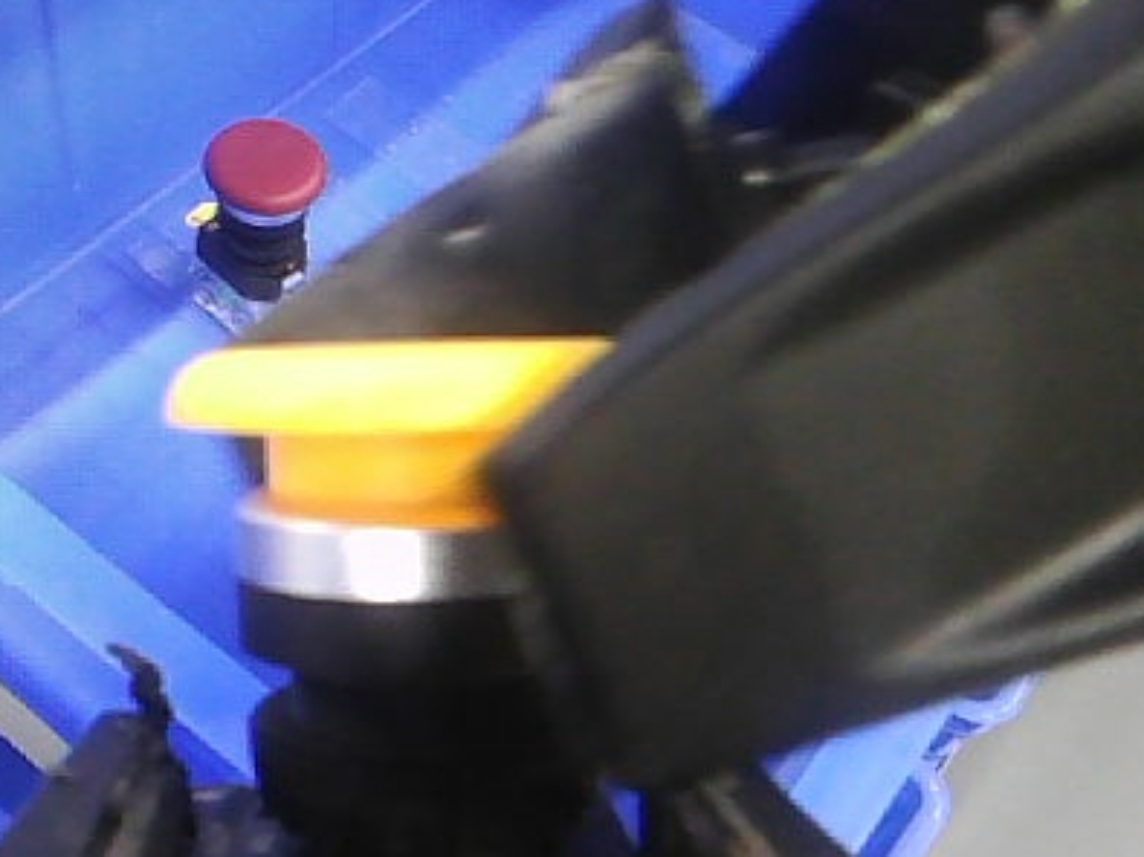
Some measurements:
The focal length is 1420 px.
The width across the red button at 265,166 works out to 1.5 inches.
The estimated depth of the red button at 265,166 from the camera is 17.4 inches.
